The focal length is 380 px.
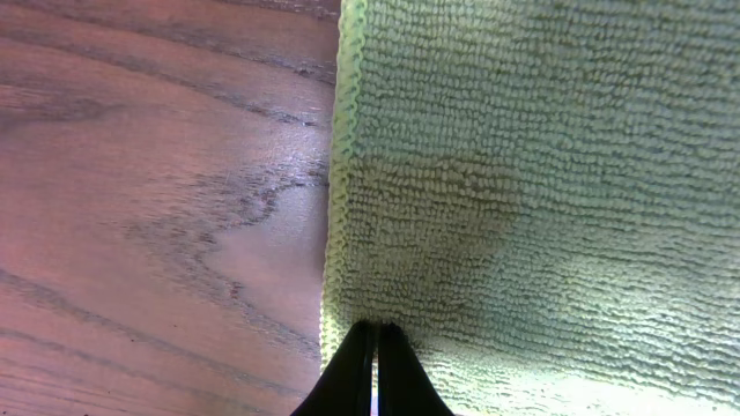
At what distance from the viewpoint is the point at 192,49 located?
0.237ft

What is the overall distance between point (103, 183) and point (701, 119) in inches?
4.85

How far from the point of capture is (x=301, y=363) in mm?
104

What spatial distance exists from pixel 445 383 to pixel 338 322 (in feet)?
0.10

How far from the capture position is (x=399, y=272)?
0.08 m

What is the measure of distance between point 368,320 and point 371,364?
0.01 meters

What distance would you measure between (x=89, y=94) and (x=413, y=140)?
70 millimetres

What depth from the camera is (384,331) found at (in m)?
0.09

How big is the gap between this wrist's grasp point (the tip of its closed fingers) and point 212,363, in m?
0.05

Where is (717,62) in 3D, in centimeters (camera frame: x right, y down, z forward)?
(5.6, -2.4, 6.1)

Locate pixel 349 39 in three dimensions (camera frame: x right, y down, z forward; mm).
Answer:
(-4, -30, 67)

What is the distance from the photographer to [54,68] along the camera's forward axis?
0.08m

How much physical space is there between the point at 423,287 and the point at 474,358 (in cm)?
2.3

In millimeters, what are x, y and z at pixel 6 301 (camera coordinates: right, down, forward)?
(-110, 28, 112)

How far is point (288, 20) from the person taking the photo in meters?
0.07

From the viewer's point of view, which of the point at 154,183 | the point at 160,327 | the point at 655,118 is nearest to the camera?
the point at 655,118

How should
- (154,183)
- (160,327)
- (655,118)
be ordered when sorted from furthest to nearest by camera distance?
(160,327)
(154,183)
(655,118)

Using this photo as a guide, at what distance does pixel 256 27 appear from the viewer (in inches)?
2.70

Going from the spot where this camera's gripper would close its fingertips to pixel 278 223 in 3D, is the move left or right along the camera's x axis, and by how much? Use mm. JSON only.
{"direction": "left", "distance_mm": 21}

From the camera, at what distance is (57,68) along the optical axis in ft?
0.26

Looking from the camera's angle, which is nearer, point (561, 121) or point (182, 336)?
point (561, 121)

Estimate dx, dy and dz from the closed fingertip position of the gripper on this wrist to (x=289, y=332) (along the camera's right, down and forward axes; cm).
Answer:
(-2.1, -0.1, 0.4)

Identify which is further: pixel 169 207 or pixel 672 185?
pixel 169 207

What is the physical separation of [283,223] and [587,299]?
0.223 feet

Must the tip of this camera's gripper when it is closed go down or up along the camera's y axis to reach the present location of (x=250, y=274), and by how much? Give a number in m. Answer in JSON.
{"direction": "up", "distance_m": 0.017}

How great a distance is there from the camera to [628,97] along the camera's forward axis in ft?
0.21

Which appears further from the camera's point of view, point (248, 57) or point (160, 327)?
point (160, 327)
